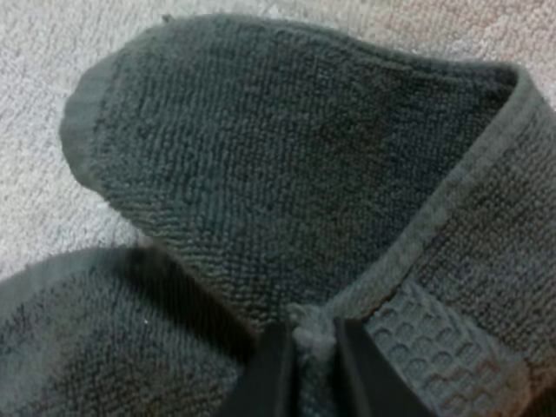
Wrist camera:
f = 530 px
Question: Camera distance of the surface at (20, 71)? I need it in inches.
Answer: 7.7 in.

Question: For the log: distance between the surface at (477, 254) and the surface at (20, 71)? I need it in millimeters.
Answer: 172 mm.

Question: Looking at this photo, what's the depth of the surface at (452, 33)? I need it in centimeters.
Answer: 19.6 cm.

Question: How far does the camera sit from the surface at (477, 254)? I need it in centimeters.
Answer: 11.3 cm.

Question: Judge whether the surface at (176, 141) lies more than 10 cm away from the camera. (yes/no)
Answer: Yes.

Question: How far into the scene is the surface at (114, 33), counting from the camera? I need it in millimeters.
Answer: 195 mm.

